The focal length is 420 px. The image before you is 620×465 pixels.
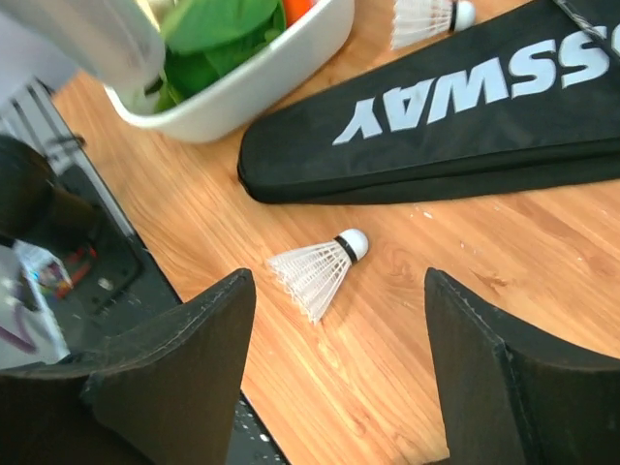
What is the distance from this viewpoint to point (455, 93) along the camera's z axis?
350 millimetres

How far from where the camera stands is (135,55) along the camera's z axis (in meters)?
0.317

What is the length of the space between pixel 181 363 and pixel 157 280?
35.1 centimetres

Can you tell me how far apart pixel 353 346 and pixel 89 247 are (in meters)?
0.300

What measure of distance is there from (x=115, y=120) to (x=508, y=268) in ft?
1.581

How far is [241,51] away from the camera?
0.366 metres

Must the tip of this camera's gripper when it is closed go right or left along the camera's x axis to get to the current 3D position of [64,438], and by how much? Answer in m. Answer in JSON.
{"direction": "left", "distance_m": 0.038}

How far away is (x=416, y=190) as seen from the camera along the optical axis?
0.340 metres

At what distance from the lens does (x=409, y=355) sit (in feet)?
1.004

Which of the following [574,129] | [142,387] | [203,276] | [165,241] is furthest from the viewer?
[165,241]

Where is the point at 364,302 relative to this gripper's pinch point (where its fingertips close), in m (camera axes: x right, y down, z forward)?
(0.040, 0.039, 0.183)

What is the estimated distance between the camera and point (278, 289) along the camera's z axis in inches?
14.41

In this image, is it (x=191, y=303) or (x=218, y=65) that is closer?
(x=191, y=303)

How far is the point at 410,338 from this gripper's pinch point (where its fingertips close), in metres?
0.186

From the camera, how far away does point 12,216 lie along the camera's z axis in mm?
359

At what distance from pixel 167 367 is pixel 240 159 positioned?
340 millimetres

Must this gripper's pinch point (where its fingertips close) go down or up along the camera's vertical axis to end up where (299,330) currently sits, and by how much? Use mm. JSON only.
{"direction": "down", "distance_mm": 64}

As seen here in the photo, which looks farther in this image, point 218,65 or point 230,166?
point 230,166

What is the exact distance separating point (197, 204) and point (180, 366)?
0.363 m

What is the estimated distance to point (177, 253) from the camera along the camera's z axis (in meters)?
0.422

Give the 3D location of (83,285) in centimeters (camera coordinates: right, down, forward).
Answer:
(-23.0, 5.4, 44.1)

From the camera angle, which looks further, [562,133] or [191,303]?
[562,133]

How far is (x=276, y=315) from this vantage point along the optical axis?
0.359 metres

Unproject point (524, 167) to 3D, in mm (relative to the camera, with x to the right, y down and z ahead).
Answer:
(169, -51, 314)

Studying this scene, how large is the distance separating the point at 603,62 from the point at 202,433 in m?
0.390

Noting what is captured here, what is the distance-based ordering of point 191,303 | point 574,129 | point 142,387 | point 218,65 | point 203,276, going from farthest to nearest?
point 203,276, point 218,65, point 574,129, point 191,303, point 142,387

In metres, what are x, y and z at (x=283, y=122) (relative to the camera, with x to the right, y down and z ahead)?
(-0.025, -0.107, 0.408)
